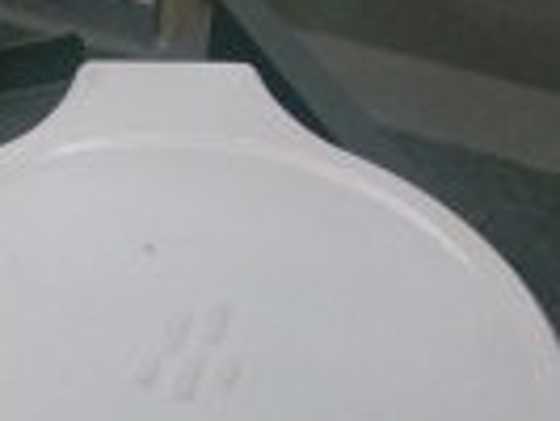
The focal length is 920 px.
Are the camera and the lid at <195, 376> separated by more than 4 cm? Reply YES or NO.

YES.

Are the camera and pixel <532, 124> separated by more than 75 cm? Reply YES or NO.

YES.

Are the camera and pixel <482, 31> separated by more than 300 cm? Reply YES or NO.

NO.

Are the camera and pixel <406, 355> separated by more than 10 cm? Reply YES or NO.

NO.

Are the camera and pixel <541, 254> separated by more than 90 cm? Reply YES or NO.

YES.

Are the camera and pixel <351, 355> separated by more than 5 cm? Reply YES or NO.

YES.

